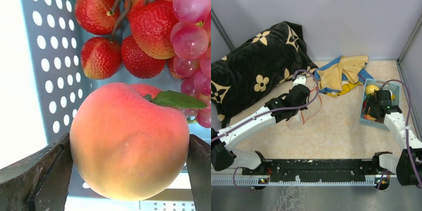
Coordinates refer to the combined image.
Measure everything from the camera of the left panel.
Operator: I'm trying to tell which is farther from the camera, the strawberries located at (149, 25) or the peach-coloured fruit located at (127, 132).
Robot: the strawberries
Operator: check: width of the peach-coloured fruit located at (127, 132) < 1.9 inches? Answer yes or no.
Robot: no
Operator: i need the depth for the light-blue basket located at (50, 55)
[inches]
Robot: about 6 inches
